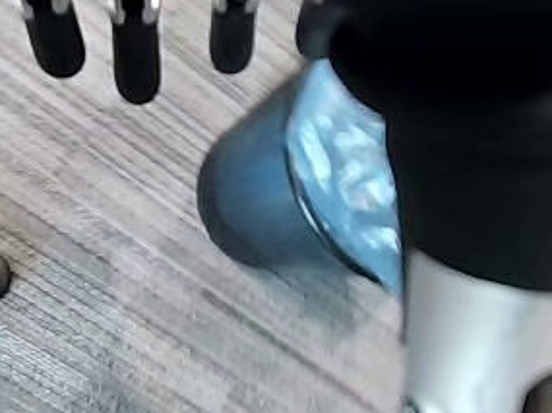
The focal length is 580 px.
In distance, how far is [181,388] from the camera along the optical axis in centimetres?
58.7

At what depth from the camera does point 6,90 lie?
543 millimetres

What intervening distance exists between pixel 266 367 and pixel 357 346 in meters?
0.119

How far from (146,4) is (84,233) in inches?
17.58

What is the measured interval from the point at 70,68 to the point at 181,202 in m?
0.443

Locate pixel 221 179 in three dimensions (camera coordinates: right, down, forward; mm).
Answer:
(-53, -27, 570)

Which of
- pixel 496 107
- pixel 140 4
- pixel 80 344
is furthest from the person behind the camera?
pixel 80 344

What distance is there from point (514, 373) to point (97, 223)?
54.6cm

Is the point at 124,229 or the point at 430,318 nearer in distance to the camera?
the point at 430,318

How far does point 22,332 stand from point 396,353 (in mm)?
426

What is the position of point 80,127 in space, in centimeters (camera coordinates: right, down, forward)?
(-19.8, -8.2, 57.2)

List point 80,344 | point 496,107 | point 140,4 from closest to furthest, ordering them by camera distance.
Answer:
point 496,107 < point 140,4 < point 80,344

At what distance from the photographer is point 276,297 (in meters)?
0.652

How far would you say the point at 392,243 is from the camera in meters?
0.371

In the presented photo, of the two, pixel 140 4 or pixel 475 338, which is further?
pixel 140 4

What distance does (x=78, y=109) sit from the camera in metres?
0.573

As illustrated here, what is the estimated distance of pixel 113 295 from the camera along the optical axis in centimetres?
56.6

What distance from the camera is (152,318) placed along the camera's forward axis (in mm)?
582

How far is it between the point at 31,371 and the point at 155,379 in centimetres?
12.1

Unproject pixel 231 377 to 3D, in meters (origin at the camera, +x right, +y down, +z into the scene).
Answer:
(-0.047, 0.178, 0.614)

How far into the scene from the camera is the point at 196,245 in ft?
2.018

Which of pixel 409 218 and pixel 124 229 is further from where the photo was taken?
pixel 124 229

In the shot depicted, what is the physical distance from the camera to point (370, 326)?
2.314 ft
